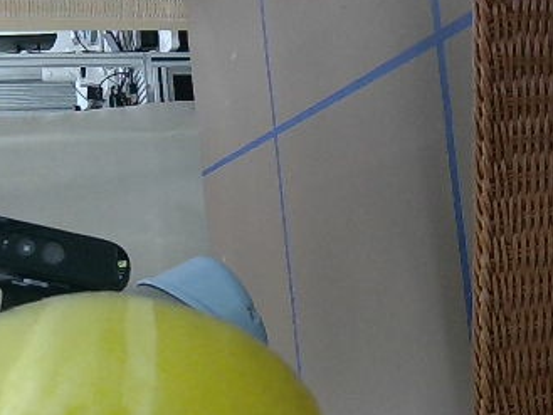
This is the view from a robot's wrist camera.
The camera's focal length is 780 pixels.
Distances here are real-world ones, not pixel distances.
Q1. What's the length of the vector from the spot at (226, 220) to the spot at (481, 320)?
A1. 808 millimetres

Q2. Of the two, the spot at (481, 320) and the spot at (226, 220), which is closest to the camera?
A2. the spot at (481, 320)

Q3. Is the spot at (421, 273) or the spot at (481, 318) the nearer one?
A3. the spot at (481, 318)

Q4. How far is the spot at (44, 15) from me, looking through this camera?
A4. 1824 millimetres

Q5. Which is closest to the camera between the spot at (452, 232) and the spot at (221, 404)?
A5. the spot at (221, 404)

